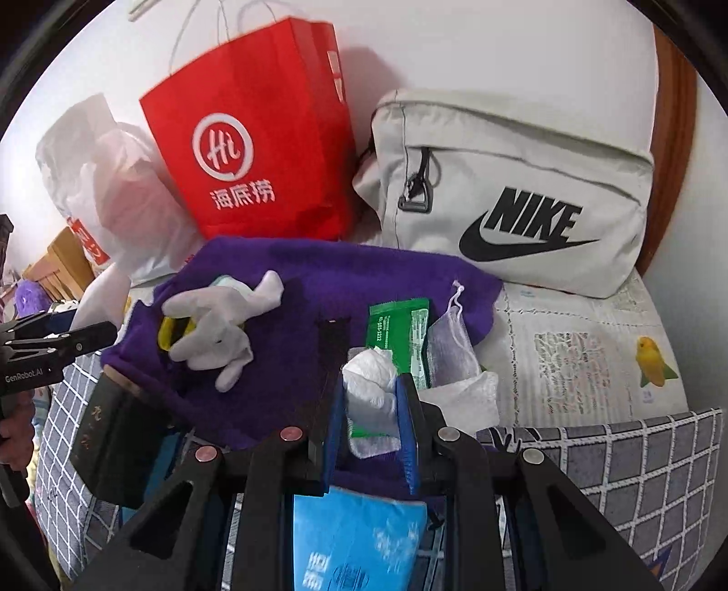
> Would you say the crumpled white plastic bag at pixel (370, 382) is behind the green packet at pixel (400, 332), depth-wise, from the camera's view? Return a boolean.
false
> If I drew a straight line from the blue packet at pixel (356, 541) to the crumpled white plastic bag at pixel (370, 382), how long would it be? Report lengths in cm. Answer in a sentence.
I get 8.1 centimetres.
> What's the additional depth of point (250, 244) compared with the towel at pixel (274, 363)? Report lengths in cm. Tell me briefly.
7.8 centimetres behind.
> Now find how far the towel at pixel (274, 363) is from the green packet at pixel (400, 332). Report lengths in cm. Tell me briefly.
11.3 centimetres or so.
> Is the distance from the camera to the blue packet at pixel (356, 541) greater than the distance to the beige Nike bag at pixel (514, 191)? Return a boolean.
false
> Tell me the distance from the camera to point (383, 163). Report lengths in cm. Answer in a sentence.
The depth is 25.7 centimetres.
> Point (460, 415) vs point (509, 106), which is nearer the lens? Answer in a sentence.
Point (460, 415) sits closer.
> How far does point (458, 277) lie from the point of view of this shot? Report lengths in cm. Tell me briefly.
Looks like 23.5 centimetres.
